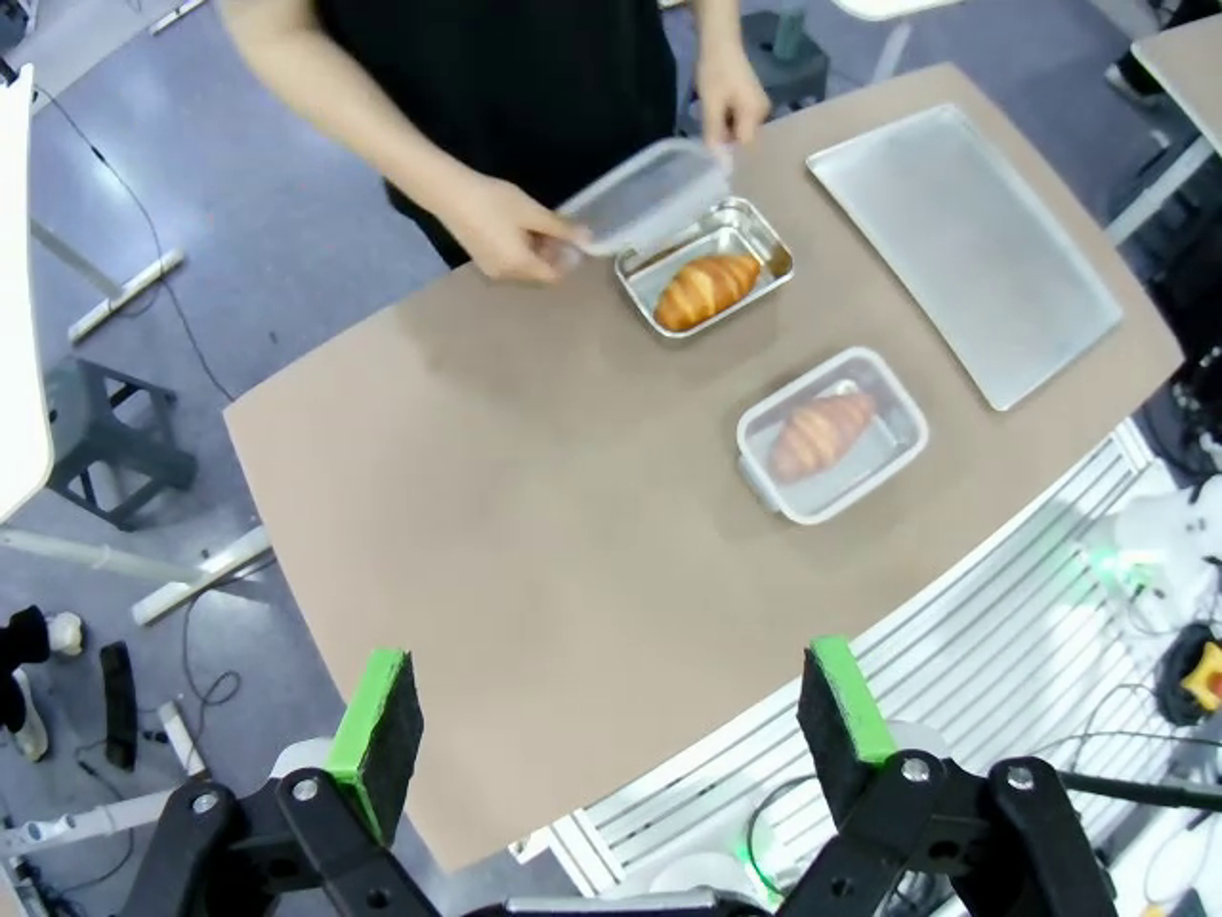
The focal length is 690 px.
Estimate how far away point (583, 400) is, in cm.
75.4
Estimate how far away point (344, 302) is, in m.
1.782
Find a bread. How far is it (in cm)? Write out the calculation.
Location: (715, 281)
Endpoints: (691, 261), (718, 312)
Size in the image = √((718 − 691)² + (312 − 261)²) = 58 px
Real size ≈ 6.5 cm
Distance = focal length × real size ÷ size in the image = 690 × 6.5 ÷ 58 = 77.3 cm
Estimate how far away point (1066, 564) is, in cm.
83.3
